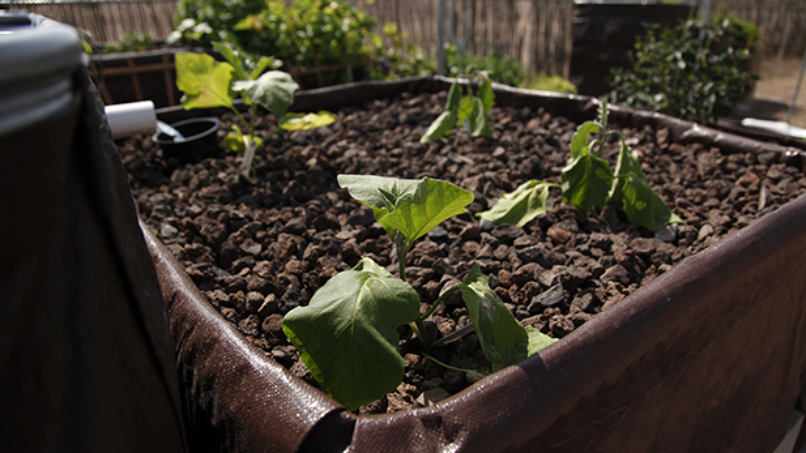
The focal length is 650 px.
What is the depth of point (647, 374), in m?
0.549
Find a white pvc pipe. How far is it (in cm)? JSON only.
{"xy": [131, 119], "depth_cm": 99.9}
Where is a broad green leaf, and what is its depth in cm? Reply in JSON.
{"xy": [354, 333], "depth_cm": 53.5}
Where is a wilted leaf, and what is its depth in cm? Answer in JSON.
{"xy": [498, 324], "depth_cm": 58.3}
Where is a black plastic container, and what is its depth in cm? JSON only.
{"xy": [192, 140], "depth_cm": 106.5}
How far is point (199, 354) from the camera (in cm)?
53.9
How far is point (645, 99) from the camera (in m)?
1.282
